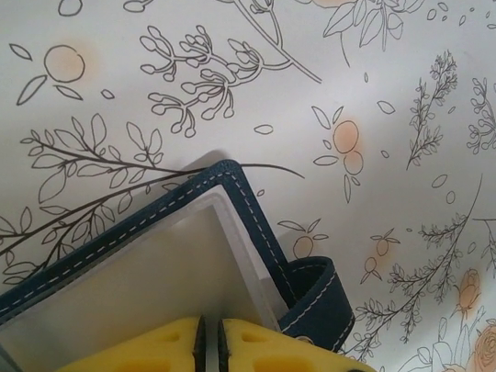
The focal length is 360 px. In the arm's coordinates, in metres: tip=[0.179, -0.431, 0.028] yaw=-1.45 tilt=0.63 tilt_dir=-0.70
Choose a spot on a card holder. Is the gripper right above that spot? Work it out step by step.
Card holder: at (129, 287)
Spot straight below the gripper: (197, 323)
Error right in the picture ≈ -0.019 m
Error up in the picture ≈ 0.012 m
Picture right, in the arm's axes = (cos(yaw), sin(yaw)) = (cos(-1.45), sin(-1.45)) = (0.121, -0.993)
Picture up, in the arm's axes = (-sin(yaw), cos(yaw)) = (0.993, 0.121)
Move = error right × picture right + error up × picture up = -0.019 × (0.121, -0.993) + 0.012 × (0.993, 0.121) = (0.010, 0.020) m
Target = tip + move = (0.179, -0.431) + (0.010, 0.020) = (0.189, -0.411) m
Distance to move = √(0.010² + 0.020²) = 0.022 m
Lined up (within 0.02 m)? 0.022 ≥ 0.02, so no
